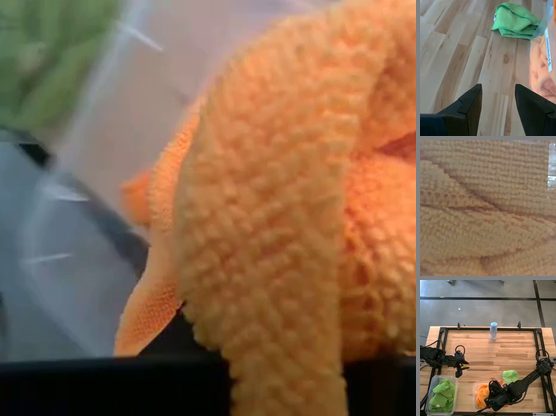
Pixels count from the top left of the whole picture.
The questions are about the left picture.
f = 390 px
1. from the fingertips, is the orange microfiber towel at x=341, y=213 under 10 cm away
Yes
